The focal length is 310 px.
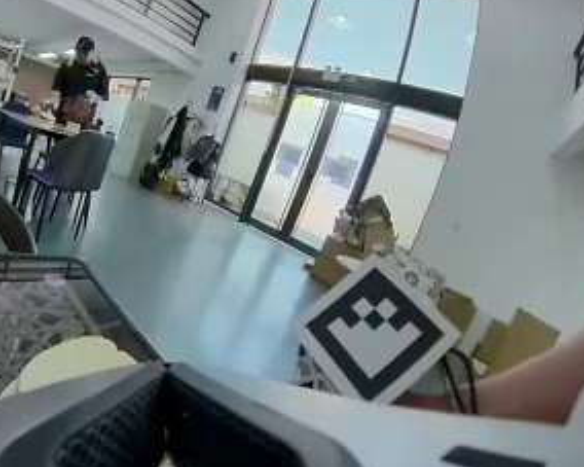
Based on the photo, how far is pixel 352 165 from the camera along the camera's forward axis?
4529mm

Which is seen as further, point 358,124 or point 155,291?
point 358,124

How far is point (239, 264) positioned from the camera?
10.244ft

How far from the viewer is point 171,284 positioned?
2.00 meters

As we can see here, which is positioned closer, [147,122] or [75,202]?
[75,202]

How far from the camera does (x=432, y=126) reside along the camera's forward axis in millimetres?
4143

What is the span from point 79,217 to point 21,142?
1.07 meters

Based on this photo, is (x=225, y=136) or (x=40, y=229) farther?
(x=225, y=136)

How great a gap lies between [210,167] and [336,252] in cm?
241.7

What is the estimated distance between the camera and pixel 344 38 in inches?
176.34

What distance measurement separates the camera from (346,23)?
4455mm

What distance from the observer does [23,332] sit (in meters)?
0.24

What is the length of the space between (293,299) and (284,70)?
3664 mm

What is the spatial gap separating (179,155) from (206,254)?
2.42 m

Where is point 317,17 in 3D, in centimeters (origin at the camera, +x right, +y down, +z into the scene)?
(65.6, -338.5, 461.3)

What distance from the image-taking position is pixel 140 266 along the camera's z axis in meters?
2.00

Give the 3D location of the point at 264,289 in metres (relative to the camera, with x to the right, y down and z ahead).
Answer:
(-0.230, 0.492, 2.806)

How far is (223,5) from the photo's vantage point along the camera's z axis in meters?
4.89

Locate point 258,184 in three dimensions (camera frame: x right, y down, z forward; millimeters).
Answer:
(-507, -774, 4940)

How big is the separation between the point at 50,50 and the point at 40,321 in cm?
699.5

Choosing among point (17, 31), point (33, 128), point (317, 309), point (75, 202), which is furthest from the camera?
point (17, 31)

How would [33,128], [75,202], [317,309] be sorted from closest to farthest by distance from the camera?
[317,309], [33,128], [75,202]

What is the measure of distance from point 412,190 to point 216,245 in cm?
260.1
